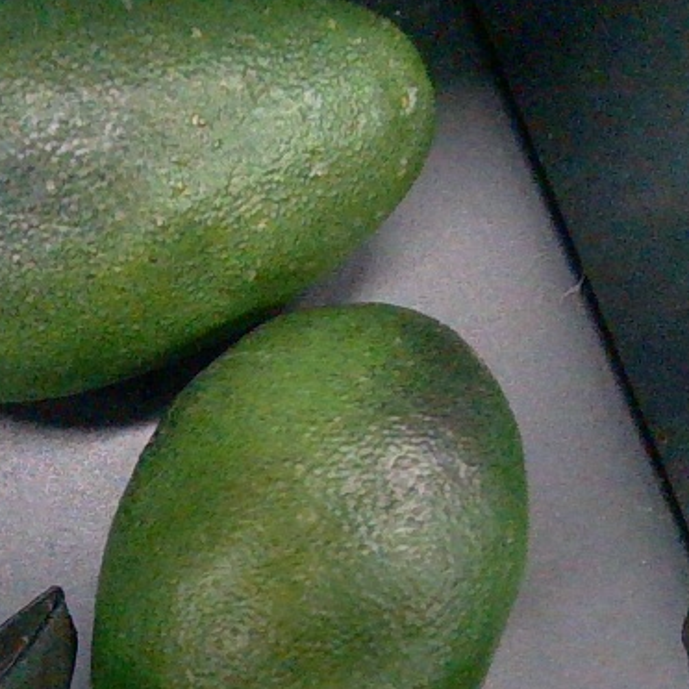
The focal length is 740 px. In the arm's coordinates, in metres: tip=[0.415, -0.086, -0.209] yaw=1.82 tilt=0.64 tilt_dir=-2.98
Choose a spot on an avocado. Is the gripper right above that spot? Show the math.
Avocado: pixel (312, 602)
Going straight down, the gripper lands at: (361, 608)
Offset right in the picture ~ -0.008 m
Offset up in the picture ~ 0.002 m
Picture right, in the arm's axes = (cos(yaw), sin(yaw)) = (cos(1.82), sin(1.82)) = (-0.247, 0.969)
Picture up, in the arm's axes = (-sin(yaw), cos(yaw)) = (-0.969, -0.247)
Move = offset right * picture right + offset up * picture up = -0.008 * (-0.247, 0.969) + 0.002 * (-0.969, -0.247) = (0.000, -0.008) m
New position = tip + move = (0.415, -0.086) + (0.000, -0.008) = (0.415, -0.094) m
Length of the move = sqrt(0.000**2 + (-0.008)**2) = 0.008 m
Lined up (within 0.02 m)? 0.008 < 0.02, so yes
